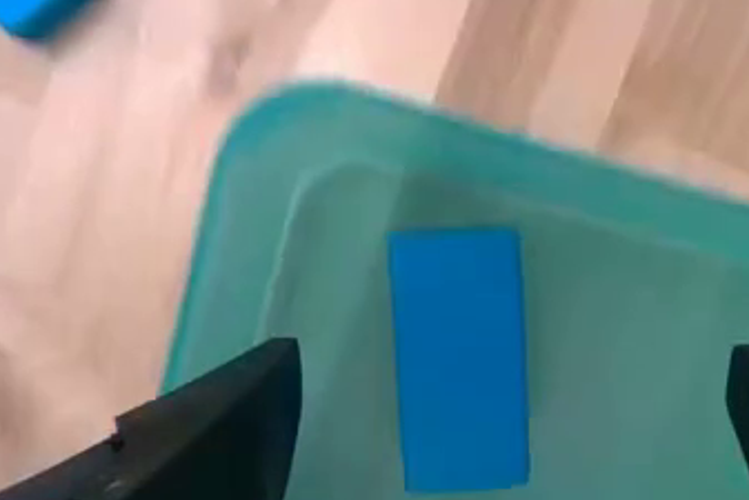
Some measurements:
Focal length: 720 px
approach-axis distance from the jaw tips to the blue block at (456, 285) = 58 millimetres
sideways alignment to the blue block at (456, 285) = Left: 8 millimetres
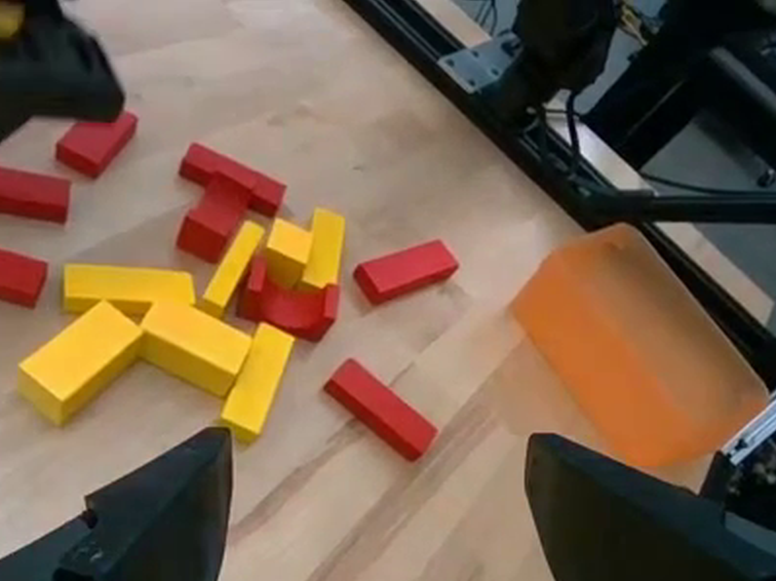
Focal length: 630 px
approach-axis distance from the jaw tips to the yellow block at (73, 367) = 202 millimetres
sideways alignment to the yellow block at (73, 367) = Left: 136 millimetres
